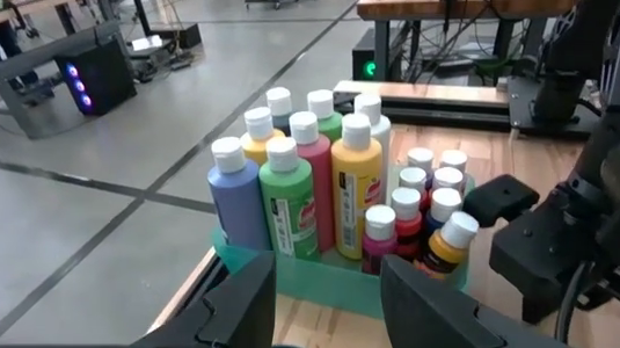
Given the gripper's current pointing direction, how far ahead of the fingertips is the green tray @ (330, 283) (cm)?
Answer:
21.9 cm or so.
